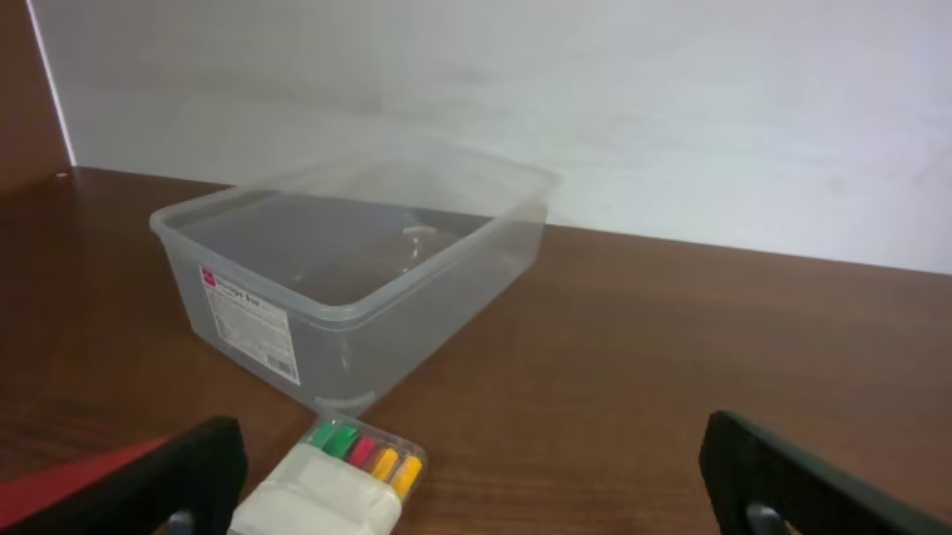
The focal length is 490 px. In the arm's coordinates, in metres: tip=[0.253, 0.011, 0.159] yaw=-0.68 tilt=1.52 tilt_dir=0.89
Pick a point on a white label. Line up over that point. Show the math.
White label: pixel (249, 318)
Going straight down, the gripper lands: below the image
Offset right in the image ~ -0.127 m
Offset up in the image ~ 0.173 m
Image right, in the arm's axes = (cos(yaw), sin(yaw)) = (cos(-0.68), sin(-0.68)) = (0.778, -0.629)
Image up, in the arm's axes = (-sin(yaw), cos(yaw)) = (0.629, 0.778)
Move = offset right * image right + offset up * image up = -0.127 * (0.778, -0.629) + 0.173 * (0.629, 0.778) = (0.010, 0.214) m
Target = tip + move = (0.253, 0.011) + (0.010, 0.214) = (0.263, 0.225) m
Length of the move = sqrt(0.010**2 + 0.214**2) = 0.214 m
Lined up to begin with (within 0.02 m)? 0.214 >= 0.02, so no
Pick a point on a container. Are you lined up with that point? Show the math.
Container: pixel (342, 259)
Going straight down, the gripper lands: below the image
Offset right in the image ~ -0.120 m
Offset up in the image ~ 0.367 m
Image right, in the arm's axes = (cos(yaw), sin(yaw)) = (cos(-0.68), sin(-0.68)) = (0.778, -0.629)
Image up, in the arm's axes = (-sin(yaw), cos(yaw)) = (0.629, 0.778)
Move = offset right * image right + offset up * image up = -0.120 * (0.778, -0.629) + 0.367 * (0.629, 0.778) = (0.137, 0.361) m
Target = tip + move = (0.253, 0.011) + (0.137, 0.361) = (0.390, 0.372) m
Length of the move = sqrt(0.137**2 + 0.361**2) = 0.386 m
Lined up (within 0.02 m)? 0.386 >= 0.02, so no
